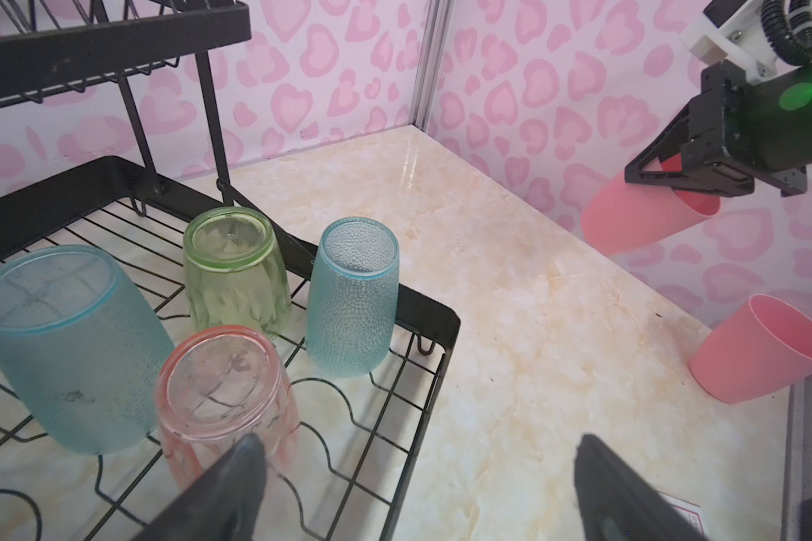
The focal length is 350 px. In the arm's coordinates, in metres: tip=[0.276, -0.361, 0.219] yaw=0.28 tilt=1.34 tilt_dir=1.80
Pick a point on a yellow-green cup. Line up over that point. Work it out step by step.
Yellow-green cup: at (234, 271)
Going straight down, the gripper lands: below the picture
Error right in the picture ≈ -0.113 m
Error up in the picture ≈ 0.145 m
Picture right, in the arm's axes = (cos(yaw), sin(yaw)) = (cos(0.28), sin(0.28)) = (0.961, 0.276)
Picture up, in the arm's axes = (-sin(yaw), cos(yaw)) = (-0.276, 0.961)
Move = error right · picture right + error up · picture up = -0.113 · (0.961, 0.276) + 0.145 · (-0.276, 0.961) = (-0.149, 0.108) m
Target = tip + move = (0.276, -0.361) + (-0.149, 0.108) = (0.127, -0.253) m
Distance to move = √((-0.149)² + 0.108²) = 0.184 m
Lined up already (within 0.02 m)? 0.184 ≥ 0.02, so no
